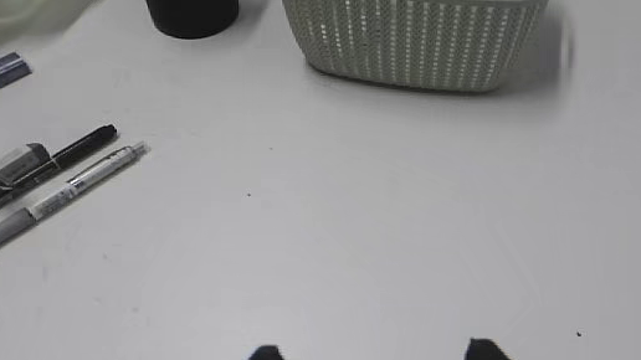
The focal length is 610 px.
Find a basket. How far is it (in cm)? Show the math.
Pixel: (418, 40)
Opposite edges: (296, 40), (528, 40)
Size in pixels = 528 - 296 = 232 px
Physical size: about 17.7 cm
Distance = focal length * physical size / size in pixels = 610 * 17.7 / 232 = 46.5 cm
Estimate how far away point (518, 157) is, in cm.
44.6
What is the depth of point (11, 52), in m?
0.517
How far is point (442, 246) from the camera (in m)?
0.401
